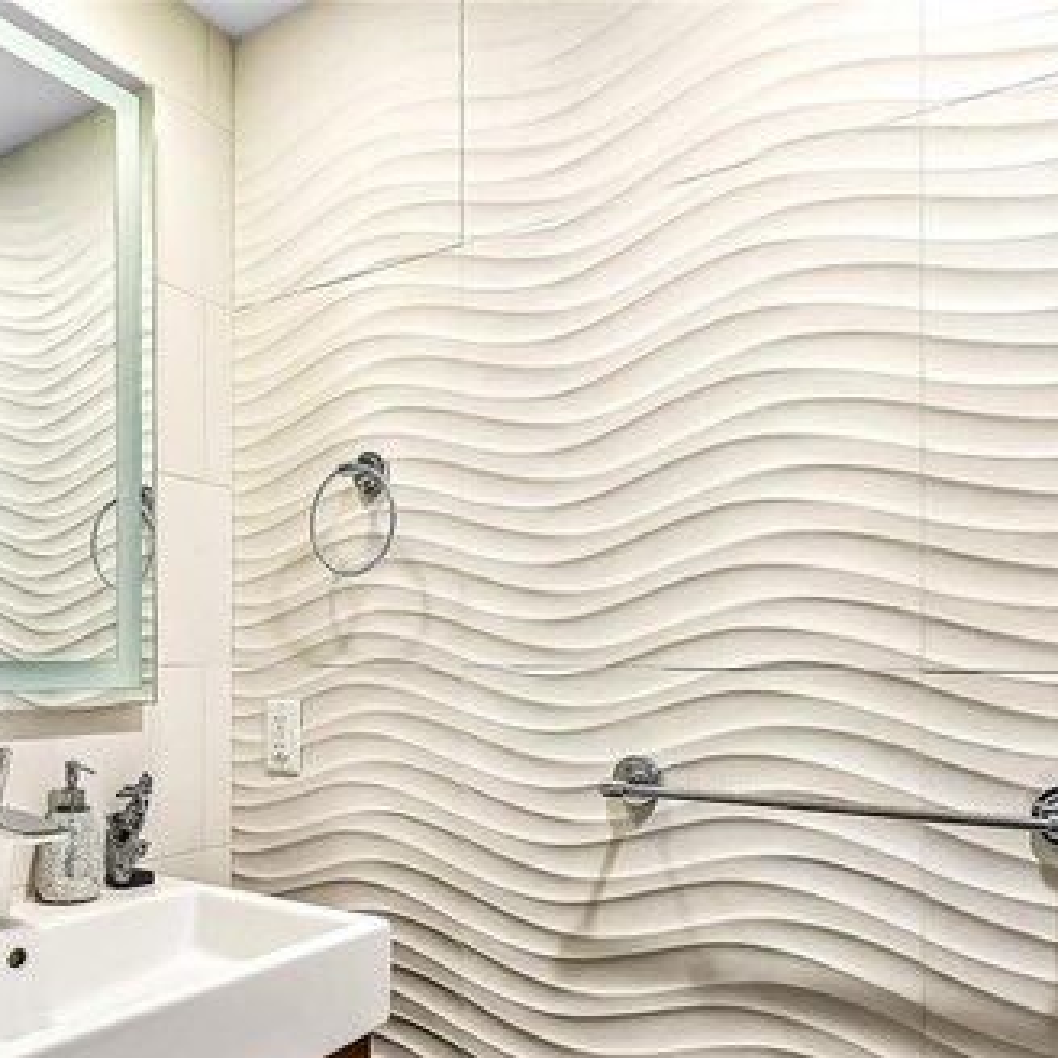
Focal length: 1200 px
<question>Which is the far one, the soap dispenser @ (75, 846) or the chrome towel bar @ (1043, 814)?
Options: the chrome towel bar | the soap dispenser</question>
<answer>the soap dispenser</answer>
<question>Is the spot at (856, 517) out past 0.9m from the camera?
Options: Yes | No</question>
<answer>Yes</answer>
